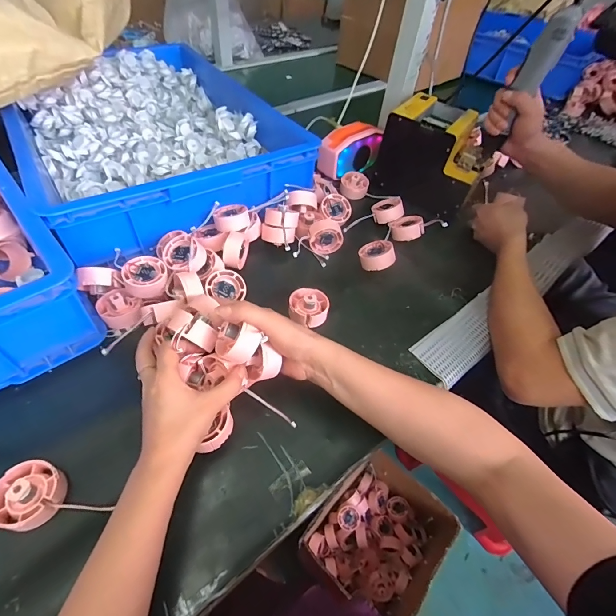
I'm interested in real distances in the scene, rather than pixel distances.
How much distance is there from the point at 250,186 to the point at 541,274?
1.613 feet

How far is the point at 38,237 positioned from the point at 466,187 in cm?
62.4

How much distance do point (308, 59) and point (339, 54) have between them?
119mm

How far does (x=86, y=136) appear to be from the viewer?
0.615 metres

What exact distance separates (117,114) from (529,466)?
861 mm

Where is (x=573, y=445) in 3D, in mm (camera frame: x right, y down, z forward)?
(420, 218, 555)

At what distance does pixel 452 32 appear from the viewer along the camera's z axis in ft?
4.073

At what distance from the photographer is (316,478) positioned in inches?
14.15

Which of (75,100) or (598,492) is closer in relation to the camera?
(598,492)

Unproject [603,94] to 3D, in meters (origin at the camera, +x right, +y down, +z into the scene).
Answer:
(0.904, -0.651, 1.071)

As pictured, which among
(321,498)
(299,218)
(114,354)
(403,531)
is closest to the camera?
(321,498)

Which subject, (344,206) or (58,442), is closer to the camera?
(58,442)

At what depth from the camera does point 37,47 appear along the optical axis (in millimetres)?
500

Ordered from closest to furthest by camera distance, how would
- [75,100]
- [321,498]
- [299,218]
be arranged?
[321,498], [299,218], [75,100]

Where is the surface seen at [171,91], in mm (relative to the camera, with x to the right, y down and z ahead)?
(-312, -496, 803)

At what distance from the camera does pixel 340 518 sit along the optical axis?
2.704ft

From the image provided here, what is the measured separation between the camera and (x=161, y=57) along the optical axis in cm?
83.9

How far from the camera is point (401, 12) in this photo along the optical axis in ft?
1.969

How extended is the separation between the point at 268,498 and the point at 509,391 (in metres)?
0.309

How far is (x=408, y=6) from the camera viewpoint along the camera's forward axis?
588 mm

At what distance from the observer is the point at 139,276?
0.454m

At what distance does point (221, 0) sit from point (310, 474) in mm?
1206

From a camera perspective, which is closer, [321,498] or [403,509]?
[321,498]
